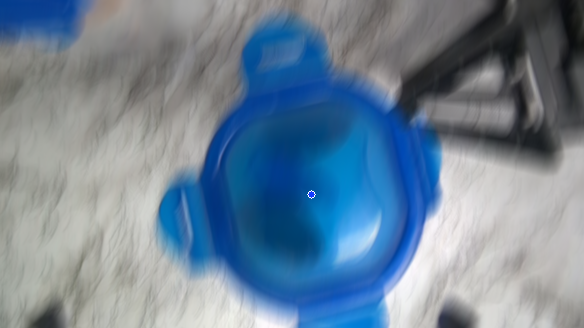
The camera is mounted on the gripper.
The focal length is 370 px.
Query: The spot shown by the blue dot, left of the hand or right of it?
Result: right
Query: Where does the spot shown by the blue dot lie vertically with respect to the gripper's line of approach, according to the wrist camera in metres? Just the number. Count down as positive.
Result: -0.003
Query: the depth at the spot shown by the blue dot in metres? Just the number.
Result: 0.133
